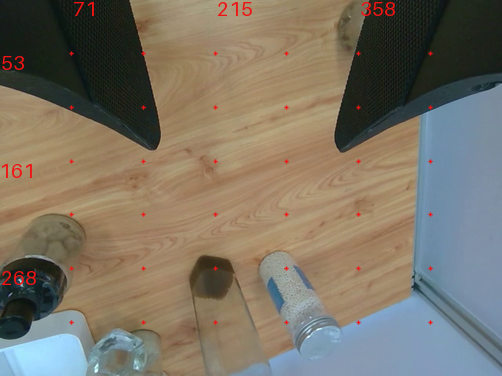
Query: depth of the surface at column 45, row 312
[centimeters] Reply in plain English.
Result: Looks like 28.0 centimetres.
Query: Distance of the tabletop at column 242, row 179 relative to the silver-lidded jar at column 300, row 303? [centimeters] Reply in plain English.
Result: ~17.6 centimetres
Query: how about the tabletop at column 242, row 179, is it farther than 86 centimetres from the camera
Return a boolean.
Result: False
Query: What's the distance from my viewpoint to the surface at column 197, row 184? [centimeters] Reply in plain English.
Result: The camera is 39.6 centimetres from the surface at column 197, row 184.
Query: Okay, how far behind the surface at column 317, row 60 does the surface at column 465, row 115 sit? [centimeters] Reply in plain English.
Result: About 7.2 centimetres.
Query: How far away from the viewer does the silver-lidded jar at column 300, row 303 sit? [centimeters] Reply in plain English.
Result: The silver-lidded jar at column 300, row 303 sits about 38.5 centimetres away.
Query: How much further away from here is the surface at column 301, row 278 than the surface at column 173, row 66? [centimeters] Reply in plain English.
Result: Depth difference is 9.1 centimetres.
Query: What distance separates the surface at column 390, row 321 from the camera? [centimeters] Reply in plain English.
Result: It's about 62.2 centimetres away.
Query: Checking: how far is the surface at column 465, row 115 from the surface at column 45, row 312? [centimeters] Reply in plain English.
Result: Roughly 57.9 centimetres.
